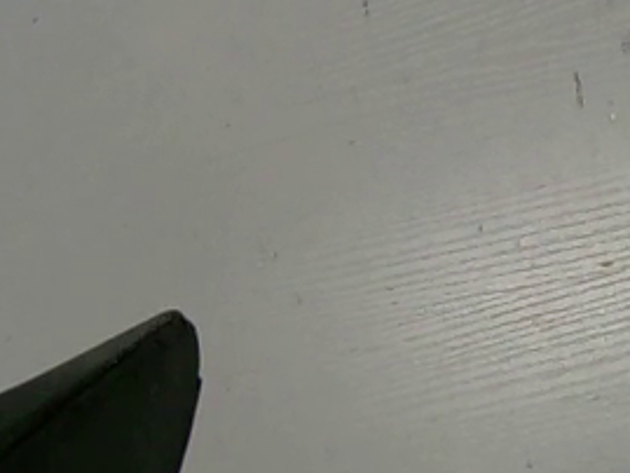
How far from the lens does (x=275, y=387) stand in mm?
380

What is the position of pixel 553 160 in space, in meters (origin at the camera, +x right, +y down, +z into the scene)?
(0.090, -0.029, 0.339)

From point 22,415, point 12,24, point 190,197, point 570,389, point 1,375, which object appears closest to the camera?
point 22,415

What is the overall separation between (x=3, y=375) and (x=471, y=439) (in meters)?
0.229

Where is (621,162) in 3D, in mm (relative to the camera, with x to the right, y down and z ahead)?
(112, -27, 325)

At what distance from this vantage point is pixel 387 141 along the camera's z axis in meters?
0.375

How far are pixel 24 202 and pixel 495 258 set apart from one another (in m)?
0.237

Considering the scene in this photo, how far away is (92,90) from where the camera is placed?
17.94 inches

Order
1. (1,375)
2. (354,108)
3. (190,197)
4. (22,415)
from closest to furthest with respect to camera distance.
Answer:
(22,415)
(354,108)
(190,197)
(1,375)

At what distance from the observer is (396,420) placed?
0.352 metres

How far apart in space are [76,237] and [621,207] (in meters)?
0.250

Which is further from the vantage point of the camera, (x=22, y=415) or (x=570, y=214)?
(x=570, y=214)

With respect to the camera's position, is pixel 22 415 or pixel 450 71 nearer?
pixel 22 415

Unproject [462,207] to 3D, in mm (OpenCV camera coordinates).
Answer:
(57, -11, 354)

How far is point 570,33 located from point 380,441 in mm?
173

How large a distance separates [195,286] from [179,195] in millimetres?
42

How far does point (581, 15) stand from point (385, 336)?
14.6 centimetres

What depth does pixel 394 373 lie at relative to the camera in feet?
1.167

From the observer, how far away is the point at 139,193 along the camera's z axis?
43.2 cm

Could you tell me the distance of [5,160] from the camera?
47.5 centimetres

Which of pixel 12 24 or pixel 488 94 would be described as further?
pixel 12 24

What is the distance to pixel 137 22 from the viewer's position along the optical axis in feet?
1.478

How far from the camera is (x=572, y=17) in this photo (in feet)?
1.131
